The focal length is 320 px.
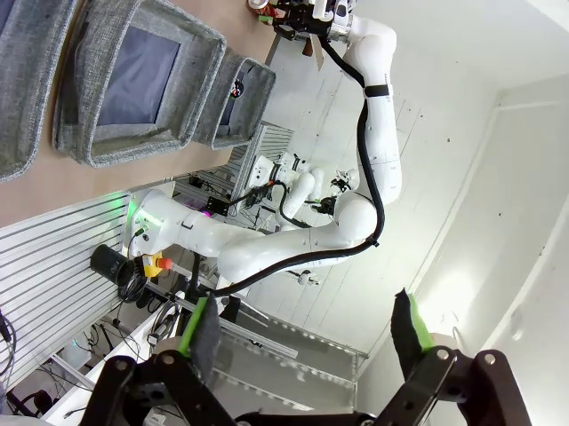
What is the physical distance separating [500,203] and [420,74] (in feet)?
5.158

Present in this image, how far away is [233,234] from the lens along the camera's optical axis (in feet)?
2.889

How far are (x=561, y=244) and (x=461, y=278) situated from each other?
3.772ft

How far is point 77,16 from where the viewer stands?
27.2cm

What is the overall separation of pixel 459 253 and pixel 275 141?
6.613 ft

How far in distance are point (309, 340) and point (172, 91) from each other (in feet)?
12.104

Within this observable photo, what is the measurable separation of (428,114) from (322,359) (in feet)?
9.858

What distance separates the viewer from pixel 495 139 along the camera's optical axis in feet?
9.336

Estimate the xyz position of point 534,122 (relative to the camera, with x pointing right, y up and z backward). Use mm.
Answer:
(2153, 839, -2145)

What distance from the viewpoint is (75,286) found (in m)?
0.693

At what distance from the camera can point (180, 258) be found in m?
3.428

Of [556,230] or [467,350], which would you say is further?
[467,350]

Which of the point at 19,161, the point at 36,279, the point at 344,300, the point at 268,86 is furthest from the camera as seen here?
the point at 344,300

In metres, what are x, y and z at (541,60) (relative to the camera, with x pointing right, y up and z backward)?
(2.103, 1.305, -1.837)

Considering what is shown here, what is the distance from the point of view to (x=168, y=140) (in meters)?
0.550

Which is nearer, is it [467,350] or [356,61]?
[356,61]

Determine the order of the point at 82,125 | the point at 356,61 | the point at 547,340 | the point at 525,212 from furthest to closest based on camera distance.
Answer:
the point at 525,212, the point at 547,340, the point at 356,61, the point at 82,125

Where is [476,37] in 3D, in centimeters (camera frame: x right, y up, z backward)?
(163.3, 156.9, -215.8)

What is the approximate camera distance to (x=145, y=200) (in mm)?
870

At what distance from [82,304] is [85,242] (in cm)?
20.2

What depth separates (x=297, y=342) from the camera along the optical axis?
3.688m

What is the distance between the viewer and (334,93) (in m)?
3.186

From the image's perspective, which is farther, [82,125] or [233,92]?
[233,92]
